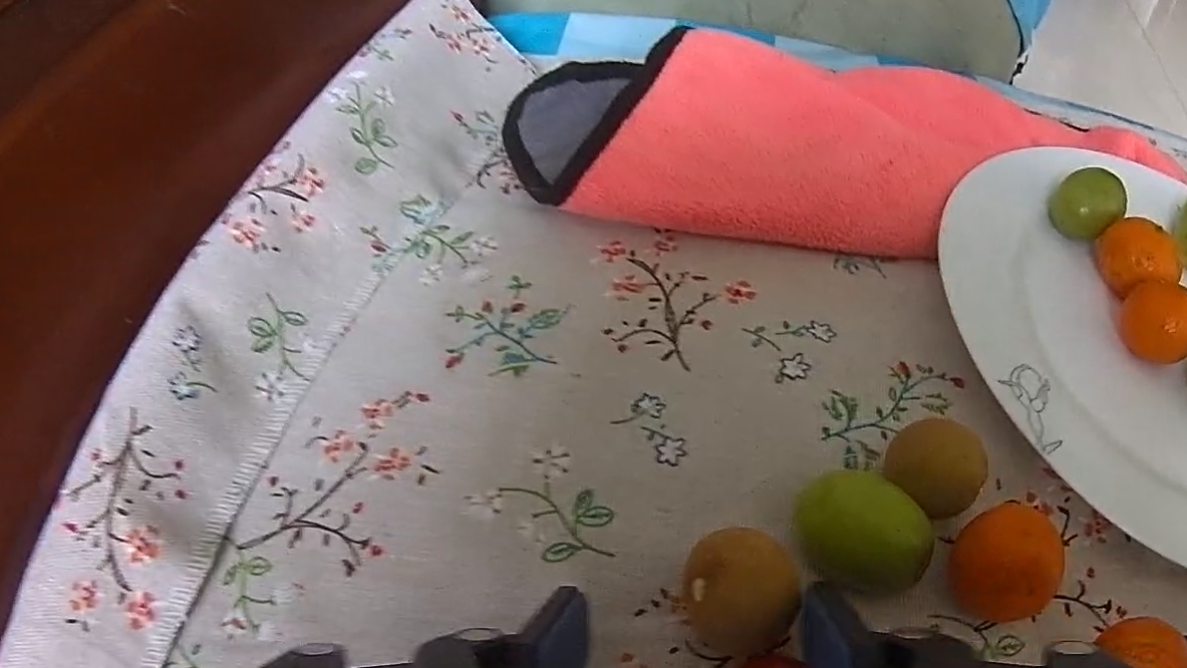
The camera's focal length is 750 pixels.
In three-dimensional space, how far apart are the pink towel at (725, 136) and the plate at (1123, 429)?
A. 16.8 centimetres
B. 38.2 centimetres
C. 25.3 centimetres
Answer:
A
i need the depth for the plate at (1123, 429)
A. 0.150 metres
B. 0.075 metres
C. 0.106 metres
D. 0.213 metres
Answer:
D
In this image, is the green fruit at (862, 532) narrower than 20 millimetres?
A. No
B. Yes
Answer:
A
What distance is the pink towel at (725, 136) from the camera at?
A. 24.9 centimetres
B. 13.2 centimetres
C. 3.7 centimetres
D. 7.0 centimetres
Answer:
A
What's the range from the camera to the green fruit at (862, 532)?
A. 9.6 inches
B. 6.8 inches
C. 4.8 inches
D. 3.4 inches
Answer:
B
